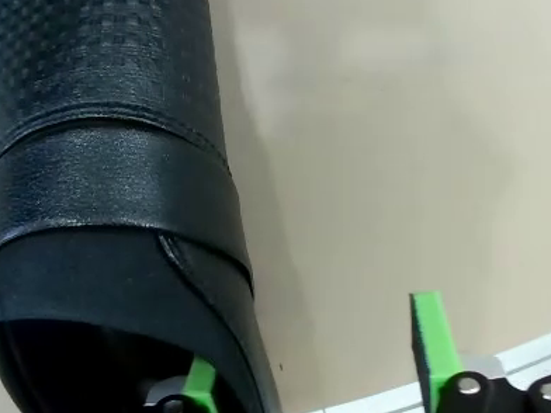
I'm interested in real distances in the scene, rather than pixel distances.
From the point at (263, 405) to the point at (271, 236) it is 3.3 inches.
Going straight from the point at (465, 179) to the point at (13, 153) covers 6.2 inches.
The estimated distance from the point at (281, 195) to the point at (180, 254) is 3.4 inches.
The z-distance from the camera to the point at (281, 195) is 7.4 inches.
